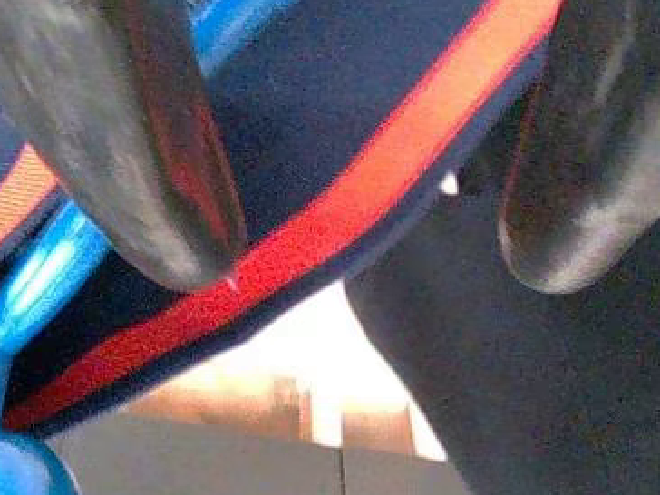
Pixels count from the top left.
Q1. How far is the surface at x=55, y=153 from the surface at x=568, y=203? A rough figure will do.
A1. ~2 inches

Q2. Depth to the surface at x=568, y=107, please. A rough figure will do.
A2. ~3 inches

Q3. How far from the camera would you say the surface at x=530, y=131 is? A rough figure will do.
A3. ~4 inches

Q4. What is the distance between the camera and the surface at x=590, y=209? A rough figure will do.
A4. ~3 inches

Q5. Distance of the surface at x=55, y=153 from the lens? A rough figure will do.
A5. ~3 inches

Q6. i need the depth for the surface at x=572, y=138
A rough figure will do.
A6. ~3 inches

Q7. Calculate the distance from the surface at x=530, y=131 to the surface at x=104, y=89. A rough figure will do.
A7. ~2 inches

